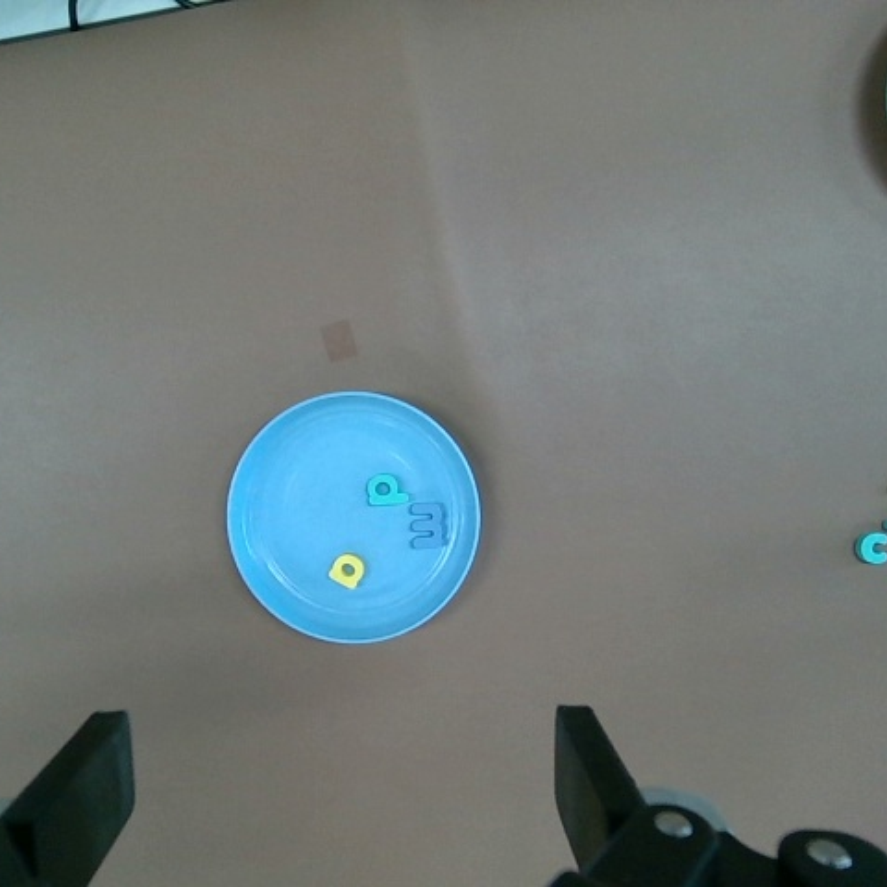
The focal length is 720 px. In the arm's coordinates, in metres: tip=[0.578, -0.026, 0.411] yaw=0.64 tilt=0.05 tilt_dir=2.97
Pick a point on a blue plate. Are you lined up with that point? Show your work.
Blue plate: at (355, 503)
Going straight down, the gripper lands at: (398, 502)
Offset right in the picture ≈ -0.035 m
Offset up in the picture ≈ 0.000 m
Picture right, in the arm's axes = (cos(yaw), sin(yaw)) = (cos(0.64), sin(0.64)) = (0.802, 0.597)
Picture up, in the arm's axes = (-sin(yaw), cos(yaw)) = (-0.597, 0.802)
Move = offset right × picture right + offset up × picture up = -0.035 × (0.802, 0.597) + 0.000 × (-0.597, 0.802) = (-0.028, -0.021) m
New position = tip + move = (0.578, -0.026) + (-0.028, -0.021) = (0.550, -0.047) m
Length of the move = √((-0.028)² + (-0.021)²) = 0.035 m
Lined up (within 0.02 m)? 0.035 ≥ 0.02, so no
